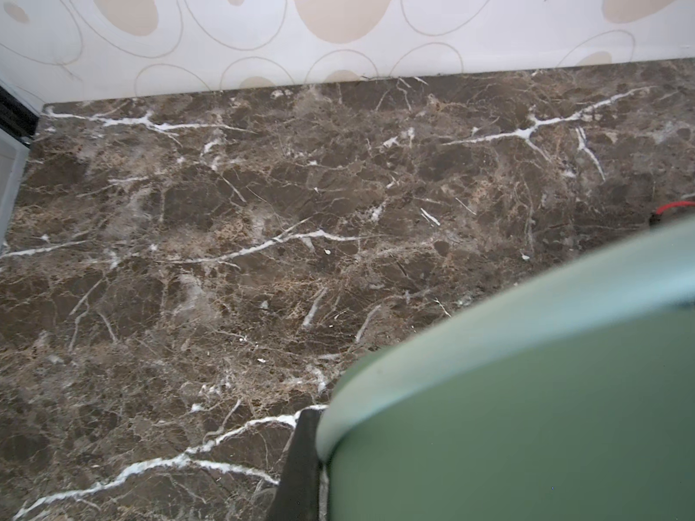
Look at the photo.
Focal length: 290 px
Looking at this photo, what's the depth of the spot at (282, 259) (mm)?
Around 305 mm
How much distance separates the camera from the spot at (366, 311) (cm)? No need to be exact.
Around 29 cm
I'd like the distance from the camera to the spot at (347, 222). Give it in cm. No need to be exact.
Around 32 cm
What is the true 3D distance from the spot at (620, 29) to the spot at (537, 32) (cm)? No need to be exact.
Around 10 cm
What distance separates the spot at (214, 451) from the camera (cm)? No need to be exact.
Around 25 cm
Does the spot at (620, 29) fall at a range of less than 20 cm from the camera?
Nope
